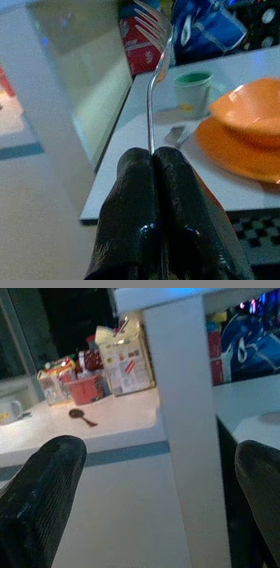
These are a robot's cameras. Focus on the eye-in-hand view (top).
Estimate the true distance between the green-rimmed mug seen at (195, 91) and the orange plate seen at (239, 161). Tell me briefly.
Best guess: 169 mm.
How far does the orange plate seen at (239, 161) lie from the point of view of this shot? Answer in a sentence.
It's roughly 336 mm from the lens.
Which one is closer up, the spoon seen at (180, 134) or the surface at (247, 207)? Tell me briefly.
Should be the surface at (247, 207).
checking depth order, the surface at (51, 92) or the surface at (27, 181) nearer the camera? Answer in a sentence.
The surface at (51, 92) is nearer the lens.
